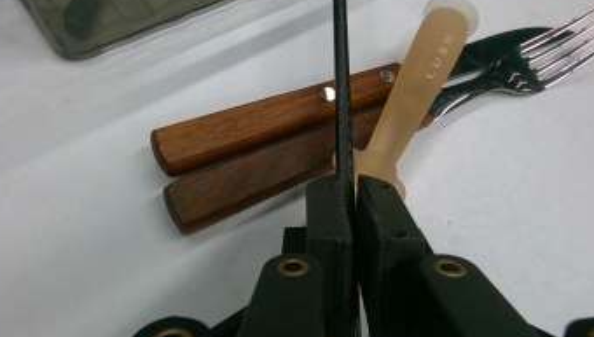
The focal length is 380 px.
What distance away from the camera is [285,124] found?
13.1 centimetres

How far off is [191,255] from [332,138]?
0.197ft

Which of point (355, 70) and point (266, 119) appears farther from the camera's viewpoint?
point (355, 70)

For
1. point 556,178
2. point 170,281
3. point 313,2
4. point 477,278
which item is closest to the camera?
point 477,278

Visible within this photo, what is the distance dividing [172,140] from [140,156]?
0.80 inches

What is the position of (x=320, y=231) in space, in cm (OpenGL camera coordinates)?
(0.5, -1.3, -7.8)

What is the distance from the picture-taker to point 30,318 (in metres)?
0.106

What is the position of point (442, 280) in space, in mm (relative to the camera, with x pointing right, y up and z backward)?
(26, -20, -65)

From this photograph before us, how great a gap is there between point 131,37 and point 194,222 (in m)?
0.087

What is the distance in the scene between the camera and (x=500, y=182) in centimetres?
14.1

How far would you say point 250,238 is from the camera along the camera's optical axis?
0.122 metres

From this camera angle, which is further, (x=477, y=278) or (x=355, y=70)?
(x=355, y=70)

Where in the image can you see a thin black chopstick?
(341, 70)

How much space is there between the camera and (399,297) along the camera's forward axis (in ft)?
0.244

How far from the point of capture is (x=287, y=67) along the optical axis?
6.26 inches

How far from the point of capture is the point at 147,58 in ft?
0.507

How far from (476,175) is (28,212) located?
0.153 metres

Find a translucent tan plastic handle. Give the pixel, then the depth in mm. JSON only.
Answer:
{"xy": [420, 82], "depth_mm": 130}

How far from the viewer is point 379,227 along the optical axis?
0.077 meters
